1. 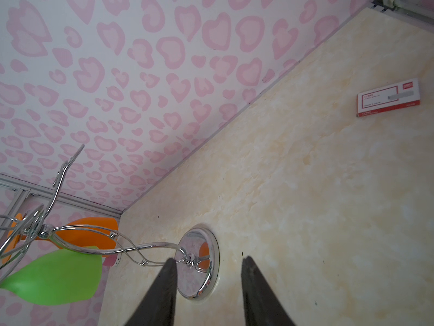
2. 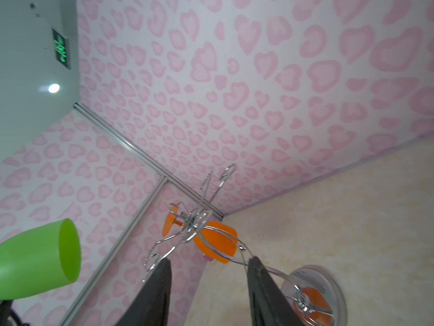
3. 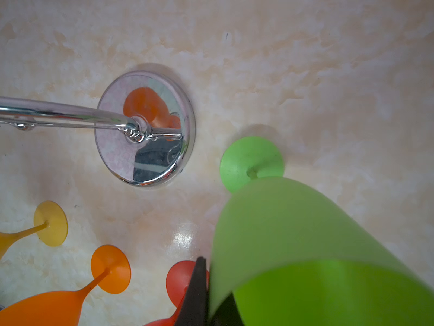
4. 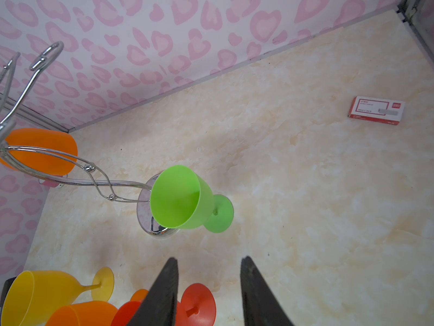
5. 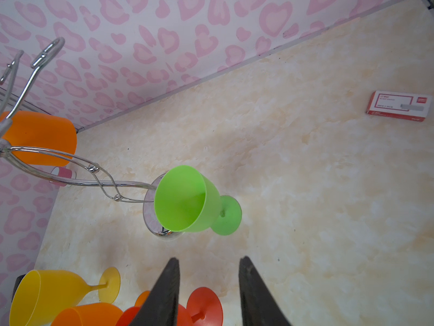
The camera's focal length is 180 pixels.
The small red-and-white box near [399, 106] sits 12.4 inches from the camera.
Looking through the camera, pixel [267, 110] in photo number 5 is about 16.7 inches away.
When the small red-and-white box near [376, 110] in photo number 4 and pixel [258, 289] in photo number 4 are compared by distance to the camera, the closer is pixel [258, 289] in photo number 4.
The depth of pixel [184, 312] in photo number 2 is 31.9 inches.
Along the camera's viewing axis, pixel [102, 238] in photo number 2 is 29.6 inches out.
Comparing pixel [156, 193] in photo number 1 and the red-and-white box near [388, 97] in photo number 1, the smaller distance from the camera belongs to the red-and-white box near [388, 97] in photo number 1.
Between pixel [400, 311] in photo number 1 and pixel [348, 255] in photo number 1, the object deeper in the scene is pixel [348, 255] in photo number 1.
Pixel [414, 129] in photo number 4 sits 12.6 inches from the camera.
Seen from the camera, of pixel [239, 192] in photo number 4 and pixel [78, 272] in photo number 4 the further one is pixel [78, 272] in photo number 4.
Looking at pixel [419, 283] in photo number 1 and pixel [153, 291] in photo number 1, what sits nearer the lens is pixel [153, 291] in photo number 1.
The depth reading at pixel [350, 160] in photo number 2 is 22.0 inches.
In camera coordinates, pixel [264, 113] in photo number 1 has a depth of 19.2 inches.
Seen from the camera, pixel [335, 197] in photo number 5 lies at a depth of 12.4 inches.
